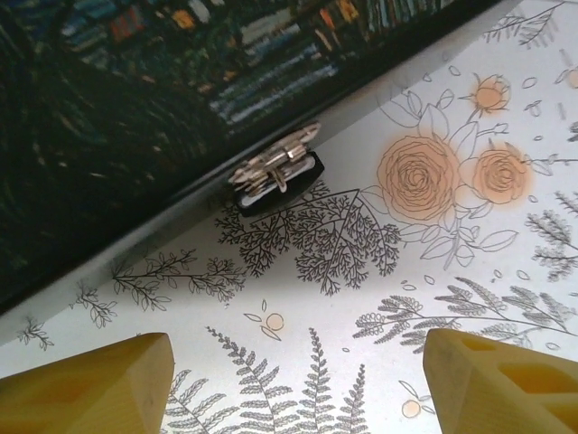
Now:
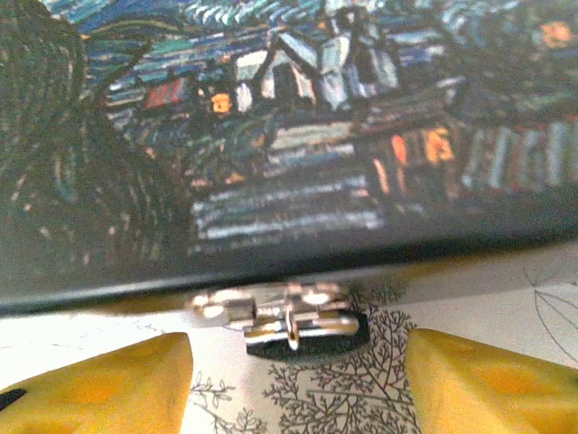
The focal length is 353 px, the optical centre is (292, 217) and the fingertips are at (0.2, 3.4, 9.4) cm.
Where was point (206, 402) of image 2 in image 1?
[177, 271]
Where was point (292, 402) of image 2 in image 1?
[243, 237]
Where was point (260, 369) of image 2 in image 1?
[208, 226]
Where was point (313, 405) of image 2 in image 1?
[259, 231]
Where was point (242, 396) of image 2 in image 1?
[204, 252]
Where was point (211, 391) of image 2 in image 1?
[179, 261]
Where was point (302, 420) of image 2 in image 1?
[255, 244]
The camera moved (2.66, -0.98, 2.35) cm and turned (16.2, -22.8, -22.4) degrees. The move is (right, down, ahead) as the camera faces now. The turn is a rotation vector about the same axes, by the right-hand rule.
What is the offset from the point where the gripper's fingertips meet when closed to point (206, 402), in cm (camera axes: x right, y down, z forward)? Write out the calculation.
Same point in image 1: (177, 271)
Lens distortion: small
Corrected for the turn = (177, 271) rotated by (-16.2, 22.8, 22.4) degrees = (284, 350)
Parallax in x = 284 - 206 = 78 px
Pixels from centre = 284 - 292 = -8 px
Depth = (focal length * move right - pixels from centre * move ahead) / parallax = (353 * 2.66 - (-8) * 2.35) / 78 = (938.98 - (-18.8)) / 78 = 957.78 / 78 = 12.3 cm
Right of the camera = (x - centre x) * depth / focal length = (206 - 292) * 12.3 / 353 = -3.0 cm
Down from the camera = (y - centre y) * depth / focal length = (402 - 217) * 12.3 / 353 = 6.4 cm
Offset = (right, down, depth) - fingertips = (-3.0, 6.4, 12.3) - (0.2, 3.4, 9.4) = (-3.2, 3.0, 2.9) cm
Between the fingers? no
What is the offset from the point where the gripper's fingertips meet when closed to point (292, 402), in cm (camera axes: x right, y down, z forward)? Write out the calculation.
Same point in image 1: (243, 237)
Lens distortion: small
Corrected for the turn = (243, 237) rotated by (-16.2, 22.8, 22.4) degrees = (359, 348)
Parallax in x = 359 - 292 = 67 px
Pixels from centre = 359 - 292 = 67 px
Depth = (focal length * move right - pixels from centre * move ahead) / parallax = (353 * 2.66 - 67 * 2.35) / 67 = (938.98 - 157.45) / 67 = 781.53 / 67 = 11.7 cm
Right of the camera = (x - centre x) * depth / focal length = (292 - 292) * 11.7 / 353 = 0.0 cm
Down from the camera = (y - centre y) * depth / focal length = (402 - 217) * 11.7 / 353 = 6.1 cm
Offset = (right, down, depth) - fingertips = (0.0, 6.1, 11.7) - (0.2, 3.4, 9.4) = (-0.2, 2.7, 2.3) cm
Between the fingers? no
